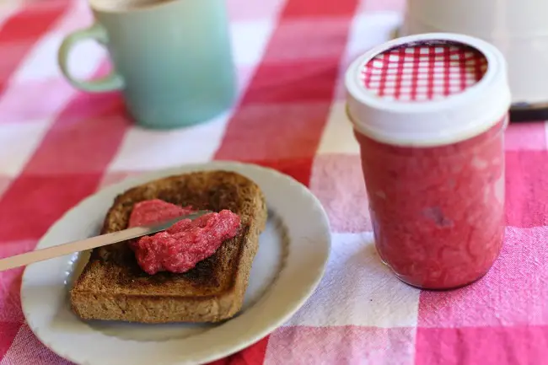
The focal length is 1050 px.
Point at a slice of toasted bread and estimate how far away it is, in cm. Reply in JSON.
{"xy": [168, 289], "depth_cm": 53.2}
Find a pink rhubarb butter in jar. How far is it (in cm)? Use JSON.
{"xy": [433, 155], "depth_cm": 47.4}
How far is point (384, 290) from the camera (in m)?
0.539
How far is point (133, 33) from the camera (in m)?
0.701
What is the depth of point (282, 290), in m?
0.534
